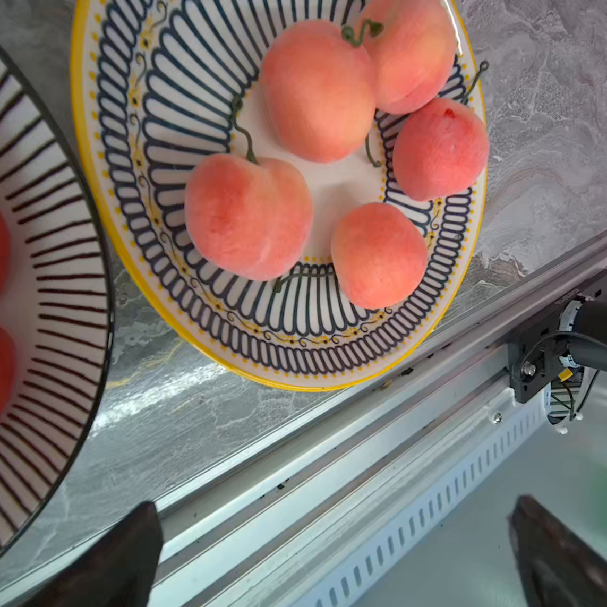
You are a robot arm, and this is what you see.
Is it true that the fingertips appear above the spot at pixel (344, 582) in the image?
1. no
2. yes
2.
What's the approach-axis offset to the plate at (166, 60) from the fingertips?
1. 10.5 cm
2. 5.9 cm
1.
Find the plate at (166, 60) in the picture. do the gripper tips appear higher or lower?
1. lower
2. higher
1.
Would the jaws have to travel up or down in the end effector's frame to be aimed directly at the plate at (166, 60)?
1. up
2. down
1.
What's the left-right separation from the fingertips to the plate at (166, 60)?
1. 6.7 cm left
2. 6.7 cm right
1.
